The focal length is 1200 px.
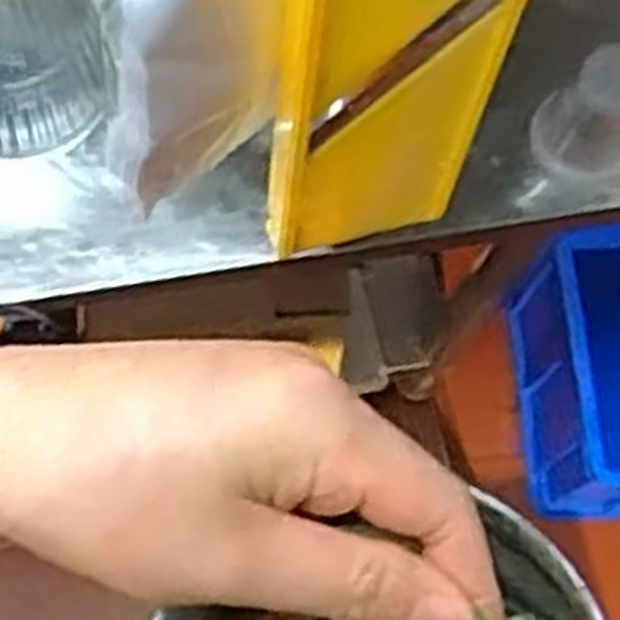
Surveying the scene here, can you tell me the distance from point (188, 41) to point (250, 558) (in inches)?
9.03

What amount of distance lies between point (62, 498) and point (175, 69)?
0.745ft

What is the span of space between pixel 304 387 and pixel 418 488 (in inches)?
1.52

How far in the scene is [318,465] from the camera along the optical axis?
300 mm

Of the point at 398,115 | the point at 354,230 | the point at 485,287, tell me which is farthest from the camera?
the point at 485,287

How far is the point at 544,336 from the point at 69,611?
0.640 m

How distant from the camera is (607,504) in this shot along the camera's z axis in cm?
138.8

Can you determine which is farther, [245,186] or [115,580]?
[245,186]

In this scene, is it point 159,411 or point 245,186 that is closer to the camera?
point 159,411

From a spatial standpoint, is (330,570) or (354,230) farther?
(354,230)

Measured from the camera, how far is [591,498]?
4.530ft

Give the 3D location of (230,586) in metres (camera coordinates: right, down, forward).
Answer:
(-0.020, 0.069, 0.304)

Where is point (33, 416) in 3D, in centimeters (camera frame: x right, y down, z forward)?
(-6.9, 2.7, 29.5)

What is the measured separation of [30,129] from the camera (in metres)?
0.770

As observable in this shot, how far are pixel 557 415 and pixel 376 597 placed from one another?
110.7cm

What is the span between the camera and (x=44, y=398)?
29.7cm

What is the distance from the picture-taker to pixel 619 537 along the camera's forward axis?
147.0cm

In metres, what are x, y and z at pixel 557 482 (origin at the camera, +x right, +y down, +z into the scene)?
(0.269, 0.189, 1.369)

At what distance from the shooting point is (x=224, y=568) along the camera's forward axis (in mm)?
301

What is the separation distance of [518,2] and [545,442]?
36.91 inches

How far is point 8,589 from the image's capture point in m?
1.415

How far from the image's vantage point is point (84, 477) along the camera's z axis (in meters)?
0.293

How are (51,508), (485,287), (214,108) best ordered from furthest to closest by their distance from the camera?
(485,287)
(214,108)
(51,508)
